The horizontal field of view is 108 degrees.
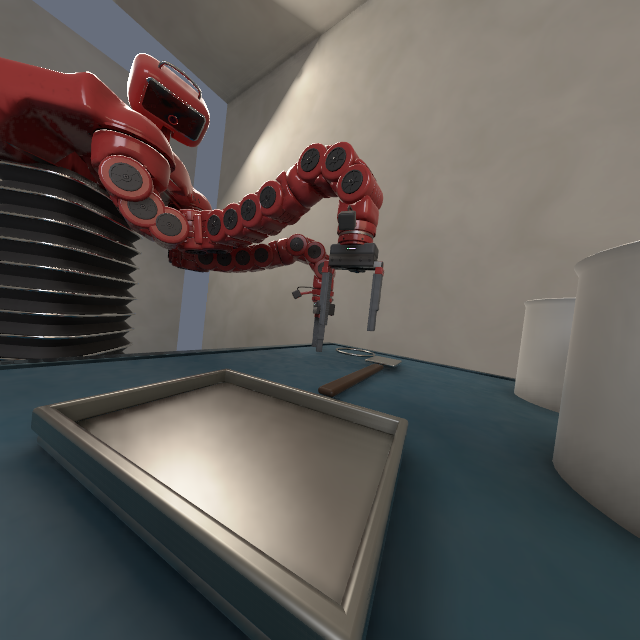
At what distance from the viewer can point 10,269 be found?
0.535 meters

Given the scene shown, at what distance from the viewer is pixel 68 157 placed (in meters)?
0.595

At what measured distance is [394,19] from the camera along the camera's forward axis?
1562 millimetres

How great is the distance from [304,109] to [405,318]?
2018mm

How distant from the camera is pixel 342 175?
1.296ft

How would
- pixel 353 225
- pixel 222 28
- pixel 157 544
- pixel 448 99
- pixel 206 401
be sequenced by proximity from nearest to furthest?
pixel 157 544
pixel 206 401
pixel 353 225
pixel 448 99
pixel 222 28

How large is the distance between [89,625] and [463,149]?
6.009 ft

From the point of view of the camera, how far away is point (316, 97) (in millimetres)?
1928

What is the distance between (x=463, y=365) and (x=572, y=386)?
1207 mm

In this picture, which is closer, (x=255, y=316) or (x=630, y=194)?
(x=630, y=194)

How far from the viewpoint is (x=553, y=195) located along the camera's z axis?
107.0 centimetres

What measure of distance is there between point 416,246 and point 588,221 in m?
0.707

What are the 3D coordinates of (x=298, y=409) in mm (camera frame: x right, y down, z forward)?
(-22, 92, 236)

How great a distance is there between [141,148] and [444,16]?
6.675ft

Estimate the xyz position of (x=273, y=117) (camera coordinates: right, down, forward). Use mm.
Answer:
(-450, -1958, 2229)

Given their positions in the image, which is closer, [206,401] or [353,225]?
[206,401]

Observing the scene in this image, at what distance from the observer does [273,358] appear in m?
0.513

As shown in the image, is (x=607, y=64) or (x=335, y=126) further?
(x=335, y=126)

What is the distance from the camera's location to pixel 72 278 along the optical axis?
0.587m

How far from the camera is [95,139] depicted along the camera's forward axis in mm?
485

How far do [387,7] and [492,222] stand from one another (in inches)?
69.24

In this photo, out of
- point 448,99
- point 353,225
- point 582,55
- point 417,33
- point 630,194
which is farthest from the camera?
point 417,33

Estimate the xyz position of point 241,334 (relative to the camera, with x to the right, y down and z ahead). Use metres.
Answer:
(-0.801, 0.148, 2.351)
